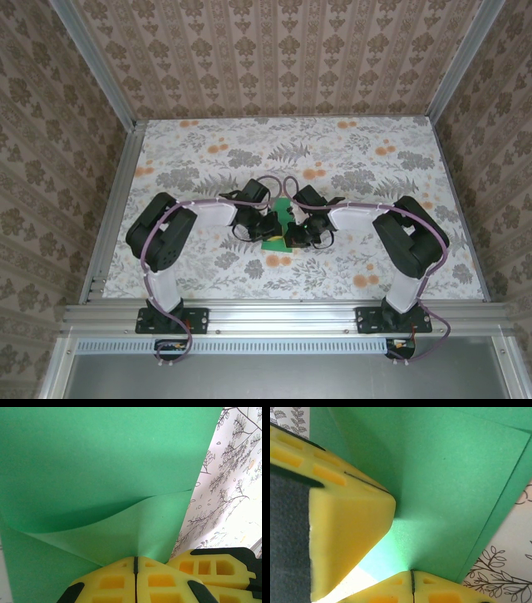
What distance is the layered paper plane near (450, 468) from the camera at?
About 6.5cm
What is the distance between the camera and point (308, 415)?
About 9.7cm
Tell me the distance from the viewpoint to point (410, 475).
About 7.5cm
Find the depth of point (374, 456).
About 8.1cm
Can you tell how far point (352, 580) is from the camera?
About 12.7cm
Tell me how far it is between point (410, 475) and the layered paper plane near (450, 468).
About 1.6cm
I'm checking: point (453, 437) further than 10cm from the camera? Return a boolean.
False
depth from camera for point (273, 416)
About 11.5cm
